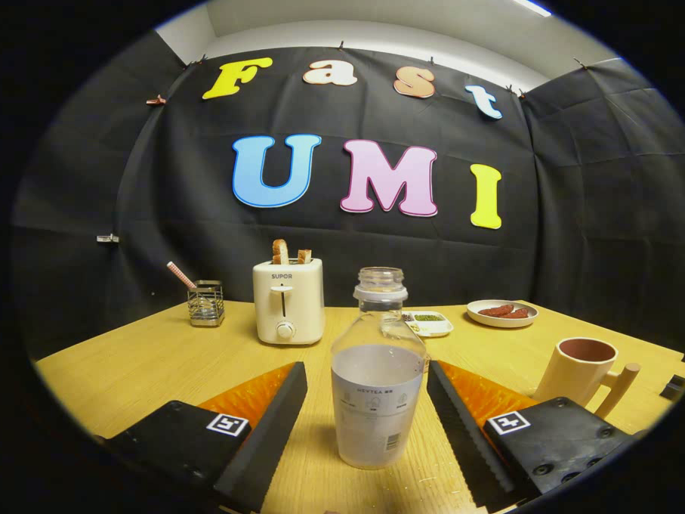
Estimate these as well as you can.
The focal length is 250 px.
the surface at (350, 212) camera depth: 30.5 inches.
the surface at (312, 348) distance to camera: 16.3 inches.
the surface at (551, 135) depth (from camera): 31.2 inches.
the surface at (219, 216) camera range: 28.3 inches.
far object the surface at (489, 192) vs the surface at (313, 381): The surface at (489, 192).
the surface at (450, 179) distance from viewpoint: 32.6 inches.
